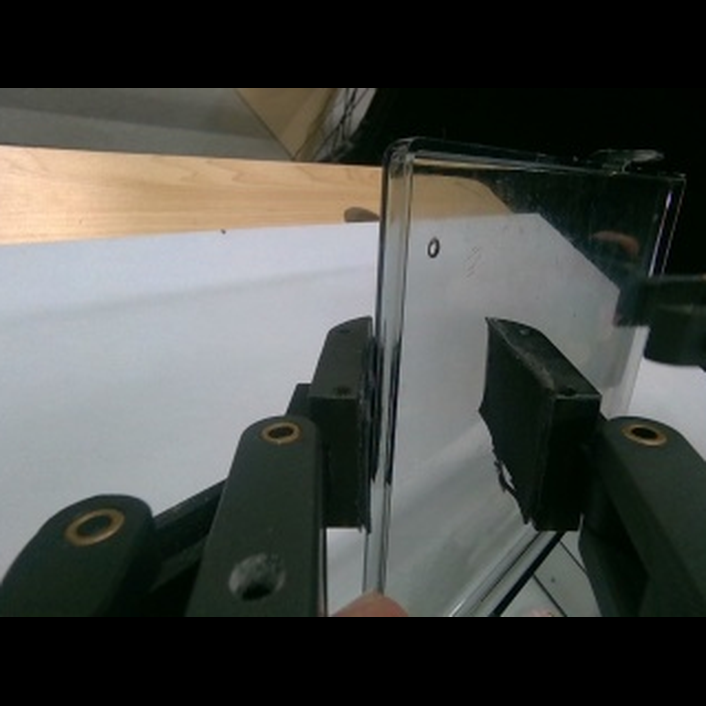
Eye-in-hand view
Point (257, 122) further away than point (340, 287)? yes
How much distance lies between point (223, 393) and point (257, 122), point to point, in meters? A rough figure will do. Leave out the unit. 1.72
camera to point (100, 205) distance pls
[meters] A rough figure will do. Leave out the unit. 0.28
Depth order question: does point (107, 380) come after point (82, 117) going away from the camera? no
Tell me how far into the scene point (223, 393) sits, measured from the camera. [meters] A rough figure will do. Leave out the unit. 0.21
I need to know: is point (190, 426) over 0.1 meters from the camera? yes
